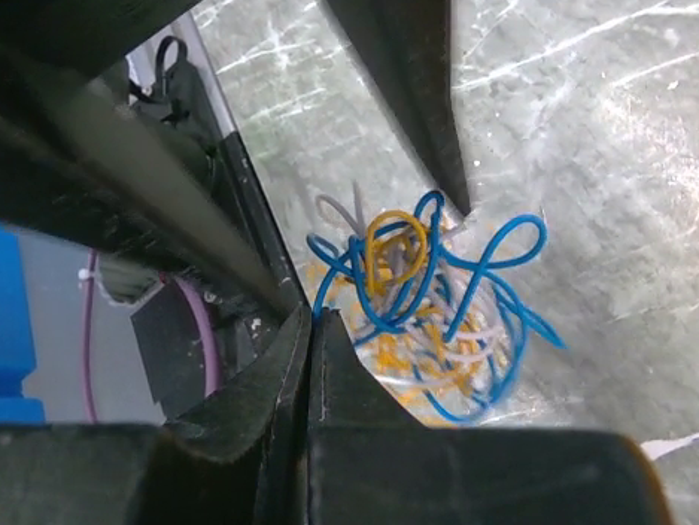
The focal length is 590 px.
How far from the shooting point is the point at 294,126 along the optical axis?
36.1 cm

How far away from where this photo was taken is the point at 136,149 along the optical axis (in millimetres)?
121

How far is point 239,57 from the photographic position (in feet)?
1.32

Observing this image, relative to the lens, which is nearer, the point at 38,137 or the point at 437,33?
the point at 38,137

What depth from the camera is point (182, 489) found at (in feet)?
0.13

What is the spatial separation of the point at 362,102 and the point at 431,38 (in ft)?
0.77

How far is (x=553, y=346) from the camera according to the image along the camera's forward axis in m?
0.26

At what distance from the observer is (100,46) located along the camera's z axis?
5.01 inches

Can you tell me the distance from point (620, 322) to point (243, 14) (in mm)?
320

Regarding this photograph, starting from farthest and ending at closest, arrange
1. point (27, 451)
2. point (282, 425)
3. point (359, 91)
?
point (359, 91)
point (282, 425)
point (27, 451)

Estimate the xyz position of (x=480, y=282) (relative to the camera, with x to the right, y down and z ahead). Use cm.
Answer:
(6.0, 0.9, 26.9)

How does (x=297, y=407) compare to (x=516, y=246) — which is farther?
(x=516, y=246)

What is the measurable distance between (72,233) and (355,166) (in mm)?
240

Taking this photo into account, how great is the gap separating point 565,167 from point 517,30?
8.0 cm

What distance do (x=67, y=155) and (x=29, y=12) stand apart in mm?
31

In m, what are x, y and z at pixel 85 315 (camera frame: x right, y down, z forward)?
(-0.191, 0.038, 0.418)

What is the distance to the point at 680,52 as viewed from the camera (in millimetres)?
252

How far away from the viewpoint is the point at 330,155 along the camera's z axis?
0.34 meters

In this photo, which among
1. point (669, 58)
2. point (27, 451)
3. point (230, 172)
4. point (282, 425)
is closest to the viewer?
point (27, 451)

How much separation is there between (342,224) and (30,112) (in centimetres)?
24.7

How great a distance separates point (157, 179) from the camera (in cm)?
12.0

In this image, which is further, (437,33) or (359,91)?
(359,91)

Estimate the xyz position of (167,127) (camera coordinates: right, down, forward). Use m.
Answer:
(-0.114, -0.085, 0.363)
